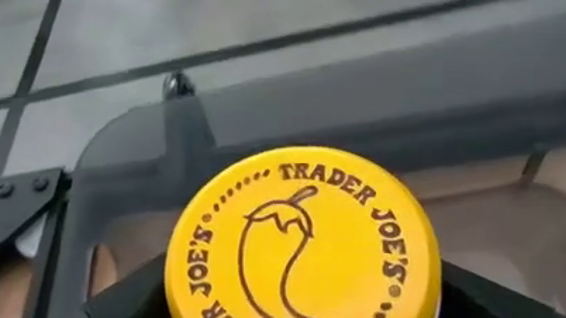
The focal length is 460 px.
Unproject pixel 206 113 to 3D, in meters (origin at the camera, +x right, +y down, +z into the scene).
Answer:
(-0.038, -0.022, 0.225)

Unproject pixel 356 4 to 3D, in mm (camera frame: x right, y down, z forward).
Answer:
(274, -580, 1804)

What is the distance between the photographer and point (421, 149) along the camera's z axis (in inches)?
8.68

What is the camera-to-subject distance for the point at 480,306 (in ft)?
0.265

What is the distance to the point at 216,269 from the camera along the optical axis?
7.4 cm

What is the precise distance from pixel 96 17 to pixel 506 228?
2175 mm

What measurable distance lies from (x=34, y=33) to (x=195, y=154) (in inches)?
87.62

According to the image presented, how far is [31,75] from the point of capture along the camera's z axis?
1.853 m

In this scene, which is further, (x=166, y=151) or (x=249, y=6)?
(x=249, y=6)

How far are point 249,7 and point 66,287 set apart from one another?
1843mm

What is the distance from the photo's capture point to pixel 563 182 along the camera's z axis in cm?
21.2

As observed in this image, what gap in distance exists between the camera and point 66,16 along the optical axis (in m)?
2.095

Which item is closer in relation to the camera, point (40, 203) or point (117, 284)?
point (117, 284)

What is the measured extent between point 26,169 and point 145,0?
0.965m

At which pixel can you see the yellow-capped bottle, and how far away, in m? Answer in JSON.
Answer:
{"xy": [300, 276], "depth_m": 0.072}

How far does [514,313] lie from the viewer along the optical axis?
7.8 centimetres

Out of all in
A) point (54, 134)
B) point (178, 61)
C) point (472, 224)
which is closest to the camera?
point (472, 224)

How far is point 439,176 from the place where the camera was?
0.722 feet
